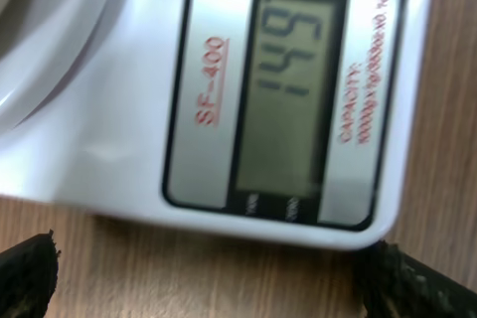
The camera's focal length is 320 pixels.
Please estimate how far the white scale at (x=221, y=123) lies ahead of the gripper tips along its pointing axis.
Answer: Still 0.006 m.
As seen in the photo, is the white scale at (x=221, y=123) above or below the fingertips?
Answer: The white scale at (x=221, y=123) appears above the fingertips in the photo.
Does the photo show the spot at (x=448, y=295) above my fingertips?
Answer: No.
